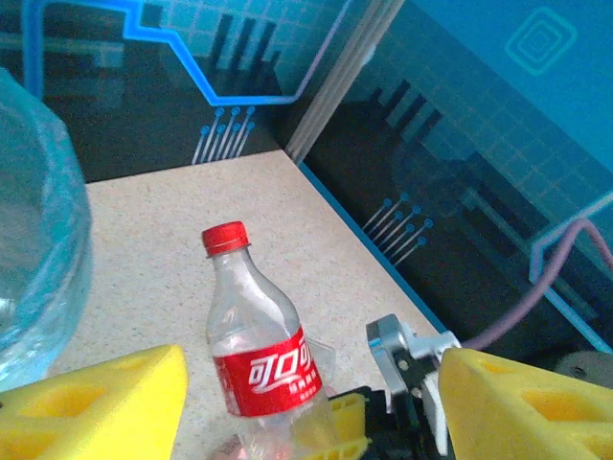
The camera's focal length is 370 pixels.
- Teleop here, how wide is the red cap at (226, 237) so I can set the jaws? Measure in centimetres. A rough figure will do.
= 2
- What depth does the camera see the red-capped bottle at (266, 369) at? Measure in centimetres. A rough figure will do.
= 24
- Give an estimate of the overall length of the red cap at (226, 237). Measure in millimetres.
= 28
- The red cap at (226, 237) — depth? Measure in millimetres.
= 245
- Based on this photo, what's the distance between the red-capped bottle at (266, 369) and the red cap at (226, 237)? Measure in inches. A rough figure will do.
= 3
